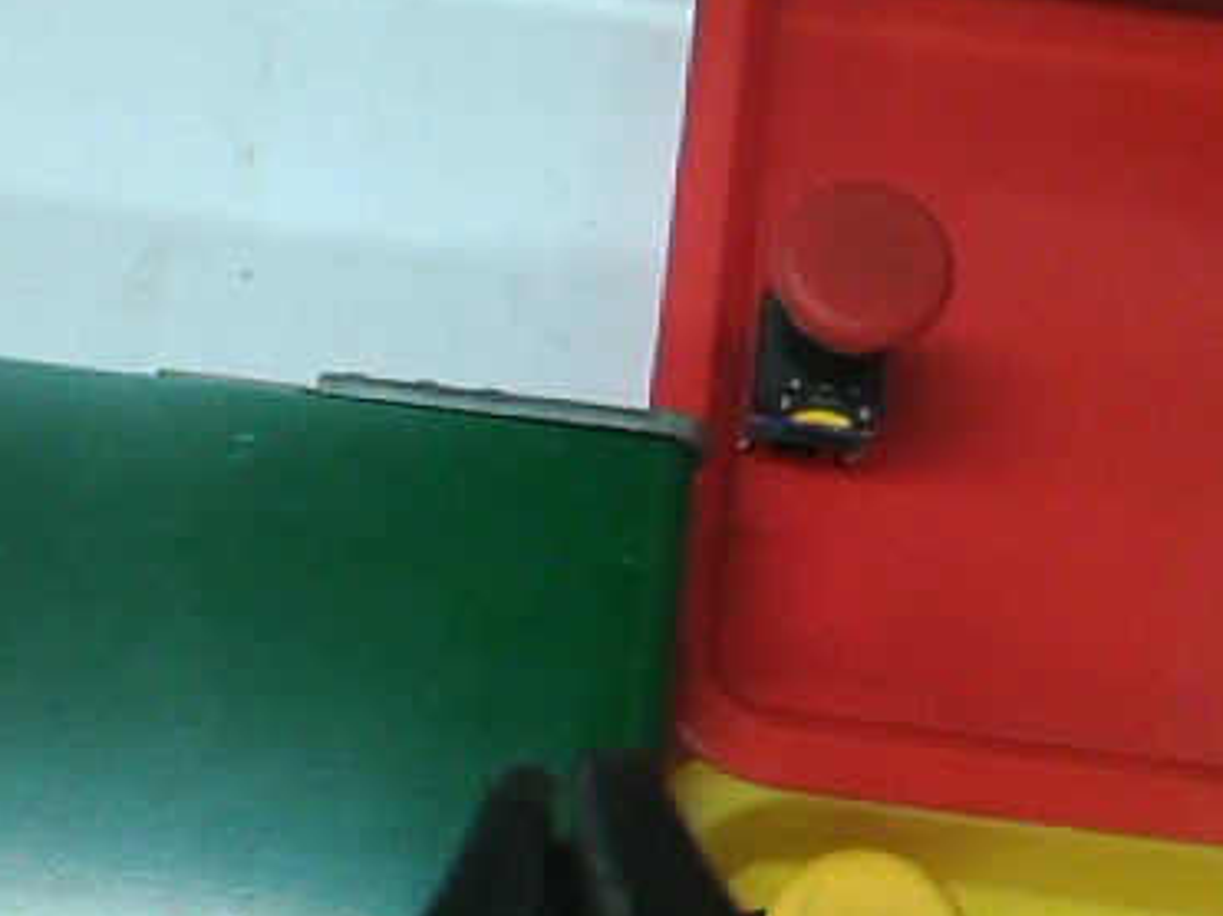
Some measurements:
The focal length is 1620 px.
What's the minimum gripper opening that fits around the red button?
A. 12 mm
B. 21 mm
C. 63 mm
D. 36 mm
D
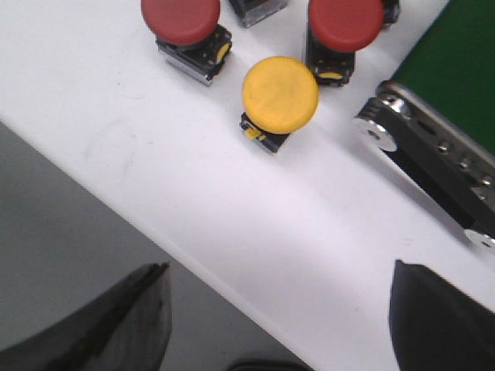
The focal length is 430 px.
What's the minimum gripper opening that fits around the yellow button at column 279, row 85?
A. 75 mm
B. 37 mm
B
